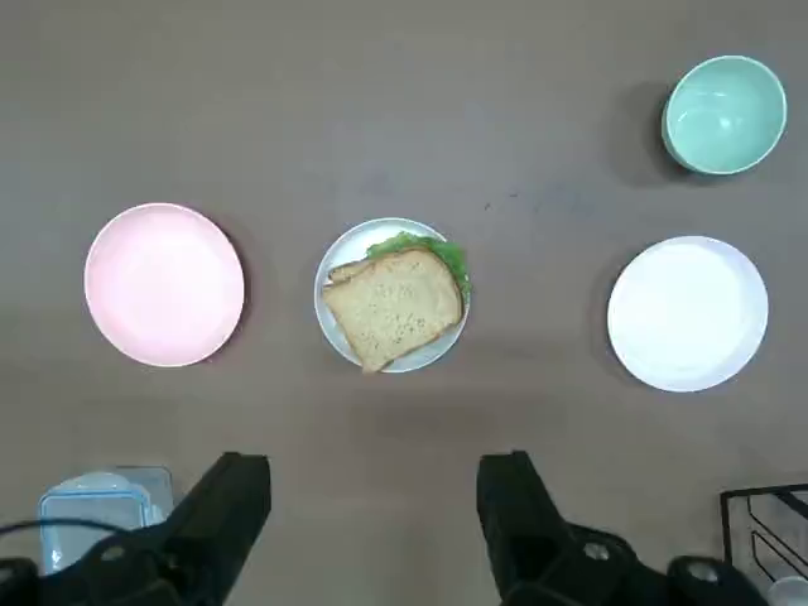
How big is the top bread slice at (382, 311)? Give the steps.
Physical size ≈ 13.6 cm
Edge pixels: (344, 333), (450, 274)
Apparent size = √((450 - 344)² + (333 - 274)²) = 121 px
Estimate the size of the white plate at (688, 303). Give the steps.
Physical size ≈ 18.6 cm
Edge pixels: (607, 314), (766, 314)
Apparent size = 766 - 607 = 159 px
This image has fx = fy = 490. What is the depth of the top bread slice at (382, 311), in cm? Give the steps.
Distance from the camera = focal length × physical size / apparent size = 490 × 13.6 / 121 = 55.1 cm
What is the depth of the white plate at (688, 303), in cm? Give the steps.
Distance from the camera = focal length × physical size / apparent size = 490 × 18.6 / 159 = 57.3 cm
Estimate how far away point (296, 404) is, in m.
0.625
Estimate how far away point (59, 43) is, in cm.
58.5
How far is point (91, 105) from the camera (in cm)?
59.2
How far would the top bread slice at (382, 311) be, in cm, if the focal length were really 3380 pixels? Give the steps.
Distance from the camera = focal length × physical size / apparent size = 3380 × 13.6 / 121 = 379.9 cm
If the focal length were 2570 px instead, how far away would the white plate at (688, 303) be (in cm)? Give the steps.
Distance from the camera = focal length × physical size / apparent size = 2570 × 18.6 / 159 = 300.6 cm
